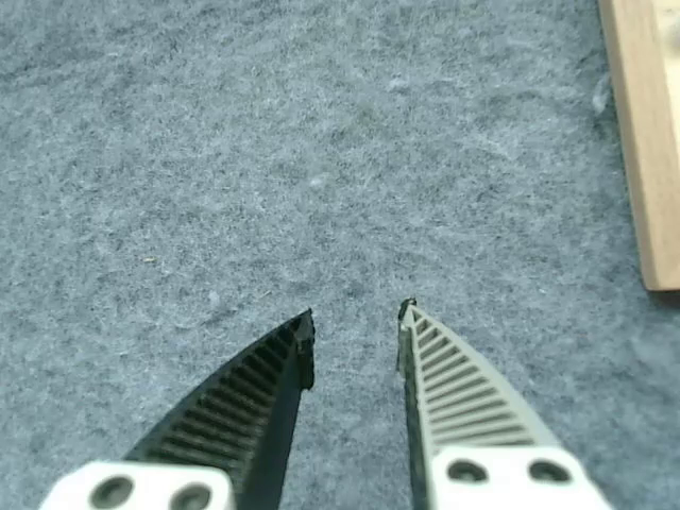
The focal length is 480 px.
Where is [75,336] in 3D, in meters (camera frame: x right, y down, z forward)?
(-0.090, 0.027, 0.166)

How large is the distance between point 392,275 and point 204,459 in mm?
79

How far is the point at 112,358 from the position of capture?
0.162 metres

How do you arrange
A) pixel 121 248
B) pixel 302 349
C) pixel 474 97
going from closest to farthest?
pixel 302 349 < pixel 474 97 < pixel 121 248

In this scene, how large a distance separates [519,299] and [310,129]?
3.18 inches

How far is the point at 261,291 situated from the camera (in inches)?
5.99

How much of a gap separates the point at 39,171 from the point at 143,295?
0.061m

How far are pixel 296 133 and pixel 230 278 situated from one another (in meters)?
0.051

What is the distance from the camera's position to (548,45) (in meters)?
0.138

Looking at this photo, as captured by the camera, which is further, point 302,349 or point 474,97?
point 474,97

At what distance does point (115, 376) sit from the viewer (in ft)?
0.530

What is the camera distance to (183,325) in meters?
0.157

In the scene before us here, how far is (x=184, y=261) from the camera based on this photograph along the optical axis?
15.8 centimetres

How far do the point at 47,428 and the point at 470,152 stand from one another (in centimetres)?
16.8

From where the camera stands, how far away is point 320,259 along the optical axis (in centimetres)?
14.9

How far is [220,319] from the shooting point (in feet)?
0.507

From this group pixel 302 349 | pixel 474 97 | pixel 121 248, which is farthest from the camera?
pixel 121 248

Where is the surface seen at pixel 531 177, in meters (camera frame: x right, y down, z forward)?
(0.055, -0.023, 0.137)

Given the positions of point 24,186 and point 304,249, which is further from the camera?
point 24,186

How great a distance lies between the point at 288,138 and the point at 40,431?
0.434ft

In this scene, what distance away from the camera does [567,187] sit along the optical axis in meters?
0.135

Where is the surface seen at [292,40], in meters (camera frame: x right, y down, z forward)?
(-0.015, -0.069, 0.154)

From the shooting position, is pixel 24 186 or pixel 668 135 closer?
pixel 668 135
